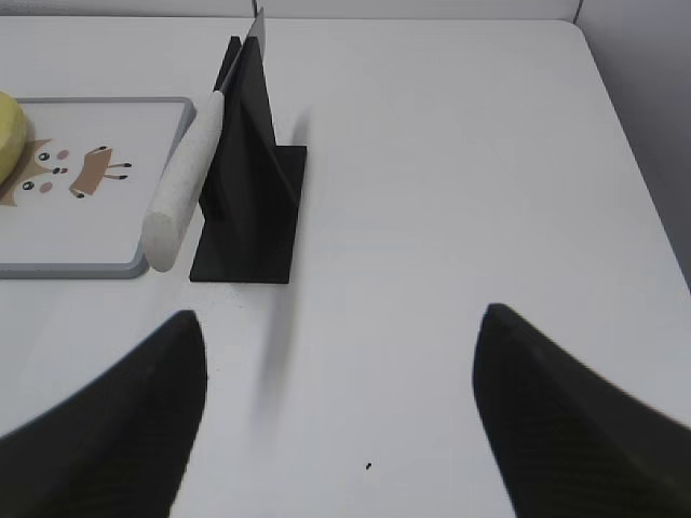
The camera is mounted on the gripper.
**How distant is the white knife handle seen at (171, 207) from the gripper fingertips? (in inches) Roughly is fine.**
About 7 inches.

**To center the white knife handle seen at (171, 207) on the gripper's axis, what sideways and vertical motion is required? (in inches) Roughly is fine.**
The gripper should go 3 inches left and 1 inch down.

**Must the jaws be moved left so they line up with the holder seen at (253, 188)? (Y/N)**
Y

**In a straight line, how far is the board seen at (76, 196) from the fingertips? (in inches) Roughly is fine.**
Close to 17 inches.

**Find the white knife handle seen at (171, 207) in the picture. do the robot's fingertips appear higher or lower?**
In the picture, the robot's fingertips appear lower than the white knife handle seen at (171, 207).

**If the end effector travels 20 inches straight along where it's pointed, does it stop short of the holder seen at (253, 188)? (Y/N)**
N

